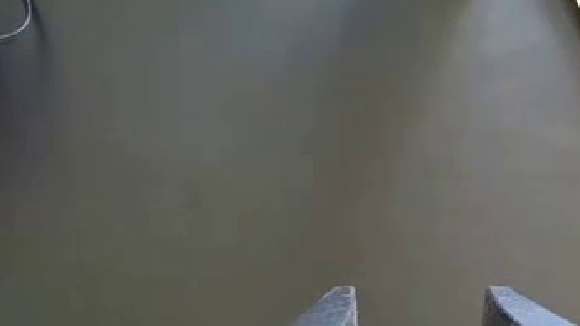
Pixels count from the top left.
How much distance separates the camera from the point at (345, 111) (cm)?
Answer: Roughly 47.4 centimetres
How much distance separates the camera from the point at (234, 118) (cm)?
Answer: Roughly 47.5 centimetres
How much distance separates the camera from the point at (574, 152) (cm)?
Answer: Roughly 46.0 centimetres
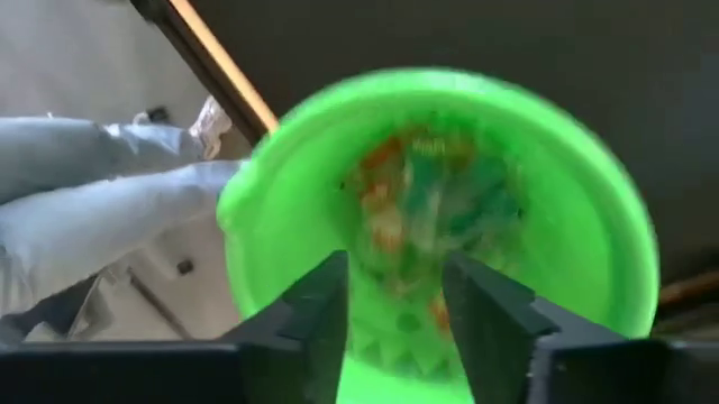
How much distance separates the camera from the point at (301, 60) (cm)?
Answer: Roughly 25.6 centimetres
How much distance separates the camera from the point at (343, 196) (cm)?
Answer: Roughly 23.4 centimetres
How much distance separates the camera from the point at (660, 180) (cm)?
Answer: Roughly 22.1 centimetres
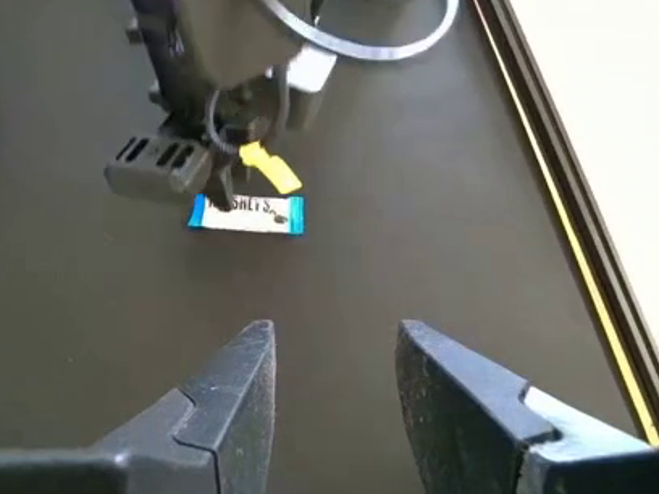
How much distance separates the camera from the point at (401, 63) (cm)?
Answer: Roughly 51.0 centimetres
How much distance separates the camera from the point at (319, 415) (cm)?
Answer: Roughly 42.7 centimetres
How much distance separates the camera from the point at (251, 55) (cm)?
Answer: Roughly 24.0 centimetres
